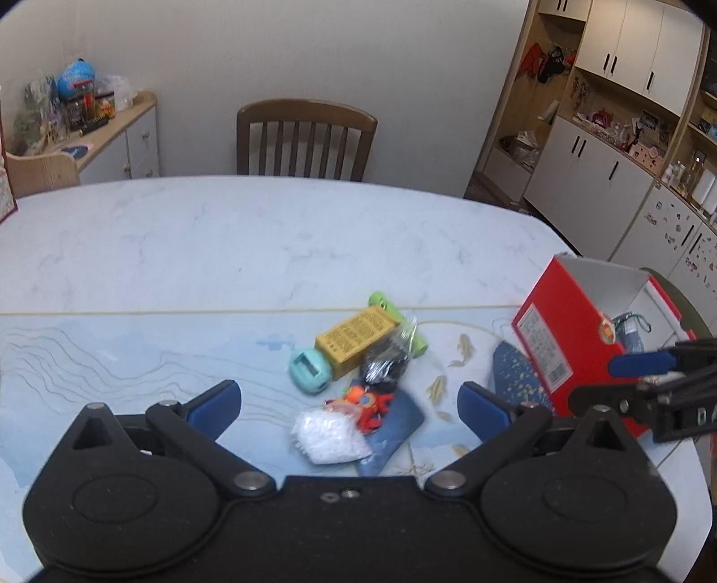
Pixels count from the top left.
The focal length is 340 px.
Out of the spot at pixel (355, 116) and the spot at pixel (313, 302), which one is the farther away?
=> Comparing how far the spot at pixel (355, 116) and the spot at pixel (313, 302) are from the camera, the farther is the spot at pixel (355, 116).
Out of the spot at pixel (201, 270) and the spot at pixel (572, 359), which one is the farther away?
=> Comparing how far the spot at pixel (201, 270) and the spot at pixel (572, 359) are from the camera, the farther is the spot at pixel (201, 270).
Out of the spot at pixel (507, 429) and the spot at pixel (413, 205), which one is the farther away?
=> Comparing how far the spot at pixel (507, 429) and the spot at pixel (413, 205) are from the camera, the farther is the spot at pixel (413, 205).
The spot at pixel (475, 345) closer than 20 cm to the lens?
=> No.
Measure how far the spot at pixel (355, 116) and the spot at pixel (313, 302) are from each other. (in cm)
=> The distance separating the spot at pixel (355, 116) and the spot at pixel (313, 302) is roughly 85.9 cm.
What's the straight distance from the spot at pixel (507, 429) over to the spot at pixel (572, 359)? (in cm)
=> The real-world distance between the spot at pixel (507, 429) and the spot at pixel (572, 359) is approximately 27.5 cm.
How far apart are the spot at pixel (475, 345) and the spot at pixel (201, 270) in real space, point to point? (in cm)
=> The straight-line distance between the spot at pixel (475, 345) and the spot at pixel (201, 270) is 31.5 cm.
